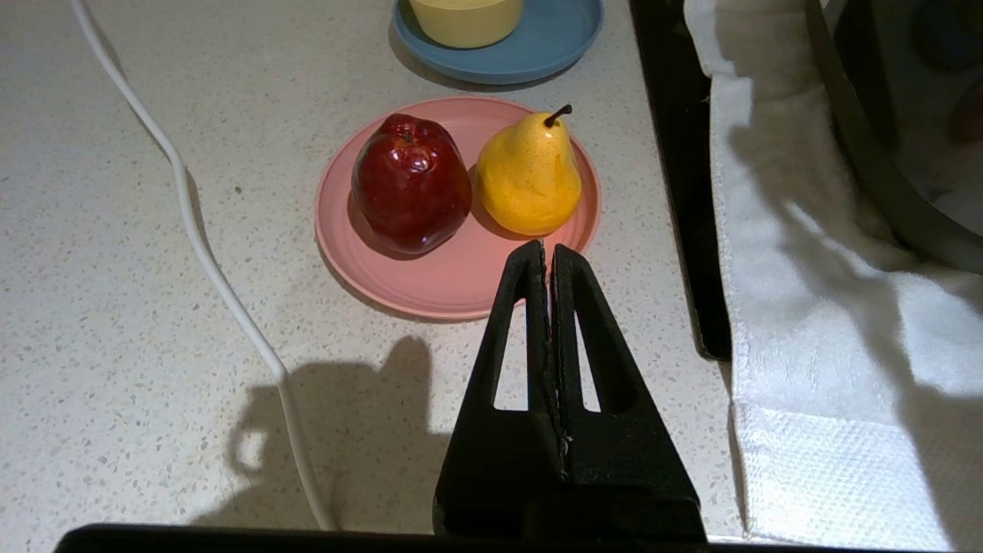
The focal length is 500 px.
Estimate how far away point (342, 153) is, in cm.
36.4
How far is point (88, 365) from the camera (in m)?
0.299
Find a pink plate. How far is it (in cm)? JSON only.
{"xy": [400, 284], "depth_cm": 32.3}
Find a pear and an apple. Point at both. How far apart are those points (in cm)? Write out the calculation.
Pear: pixel (530, 176), depth ≈ 29.6 cm
Apple: pixel (411, 185), depth ≈ 27.9 cm
Offset in the image plane ≈ 6.8 cm
Depth offset = 29.6 - 27.9 = 1.7 cm
Straight-line distance = √(offset in the image plane² + depth offset²) = √(6.8² + 1.7²) = 7.0 cm
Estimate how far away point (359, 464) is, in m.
0.270
